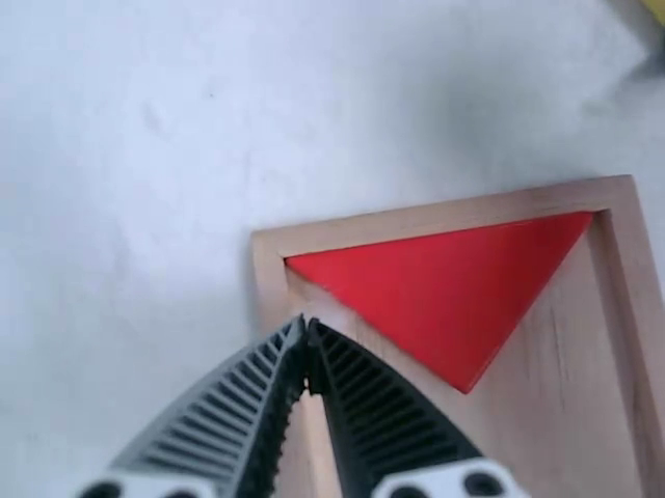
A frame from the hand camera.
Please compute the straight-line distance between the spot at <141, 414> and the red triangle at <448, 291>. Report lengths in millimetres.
Approximately 105 millimetres.
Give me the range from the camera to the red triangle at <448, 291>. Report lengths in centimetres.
Roughly 14.6 centimetres from the viewpoint.
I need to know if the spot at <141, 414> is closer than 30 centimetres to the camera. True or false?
True
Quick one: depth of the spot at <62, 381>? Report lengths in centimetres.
Roughly 15.4 centimetres.
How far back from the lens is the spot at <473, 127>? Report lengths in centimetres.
15.9 centimetres, roughly.
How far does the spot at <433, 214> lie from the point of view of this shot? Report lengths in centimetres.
About 14.9 centimetres.
